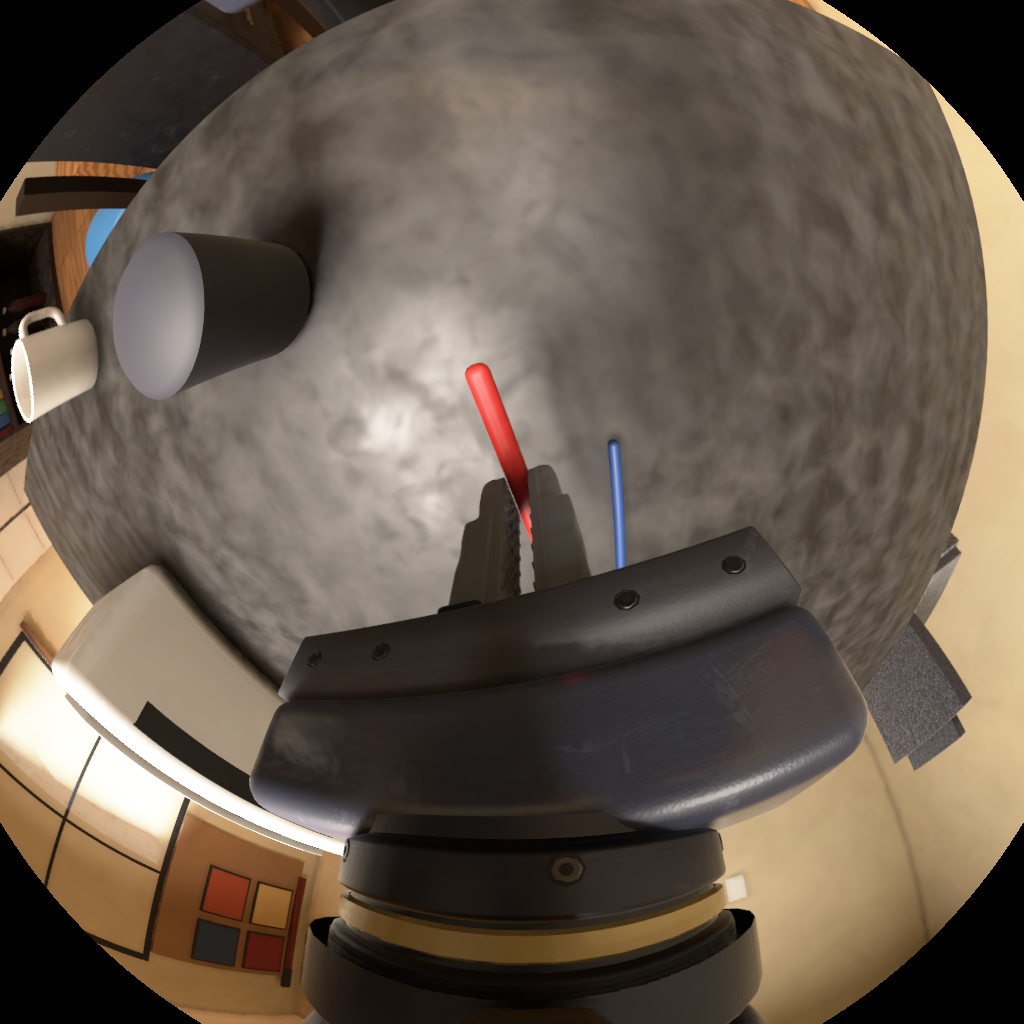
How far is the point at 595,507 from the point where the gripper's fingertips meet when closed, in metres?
0.116

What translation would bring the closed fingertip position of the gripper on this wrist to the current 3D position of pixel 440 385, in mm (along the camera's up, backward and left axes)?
(70, -57, 50)

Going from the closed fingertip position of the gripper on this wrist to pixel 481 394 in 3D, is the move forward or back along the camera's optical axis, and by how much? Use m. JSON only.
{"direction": "back", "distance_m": 0.025}

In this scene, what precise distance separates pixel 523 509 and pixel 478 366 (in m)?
0.064

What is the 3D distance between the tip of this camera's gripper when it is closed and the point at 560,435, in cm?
8.8

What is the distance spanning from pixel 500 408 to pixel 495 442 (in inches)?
0.55

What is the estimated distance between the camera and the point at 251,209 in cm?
13.7

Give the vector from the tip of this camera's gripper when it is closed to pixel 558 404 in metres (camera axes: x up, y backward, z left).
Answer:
(0.059, -0.063, -0.024)

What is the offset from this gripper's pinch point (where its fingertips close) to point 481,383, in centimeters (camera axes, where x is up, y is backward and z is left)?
(3.9, 2.7, 1.6)

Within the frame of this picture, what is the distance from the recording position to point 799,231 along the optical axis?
13.8 cm

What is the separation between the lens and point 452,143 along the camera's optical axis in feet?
0.425

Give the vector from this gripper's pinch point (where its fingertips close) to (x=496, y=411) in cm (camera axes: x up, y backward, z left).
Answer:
(3.0, 2.1, 1.1)

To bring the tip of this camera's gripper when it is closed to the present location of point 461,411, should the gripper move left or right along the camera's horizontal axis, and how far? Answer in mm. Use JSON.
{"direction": "left", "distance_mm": 37}

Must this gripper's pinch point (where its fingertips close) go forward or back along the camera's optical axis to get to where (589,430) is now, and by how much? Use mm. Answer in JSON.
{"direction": "forward", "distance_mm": 71}

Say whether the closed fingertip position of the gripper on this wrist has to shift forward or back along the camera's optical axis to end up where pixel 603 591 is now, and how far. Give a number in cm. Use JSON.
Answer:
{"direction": "back", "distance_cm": 9.3}

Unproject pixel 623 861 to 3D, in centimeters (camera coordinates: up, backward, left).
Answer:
(-3.6, -2.4, -1.2)

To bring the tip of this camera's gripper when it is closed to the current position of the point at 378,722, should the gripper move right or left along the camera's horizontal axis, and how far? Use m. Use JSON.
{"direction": "left", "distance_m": 0.028}

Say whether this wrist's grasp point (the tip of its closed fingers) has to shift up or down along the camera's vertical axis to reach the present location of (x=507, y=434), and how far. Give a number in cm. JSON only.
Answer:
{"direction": "up", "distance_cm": 2.2}

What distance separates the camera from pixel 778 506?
254 mm
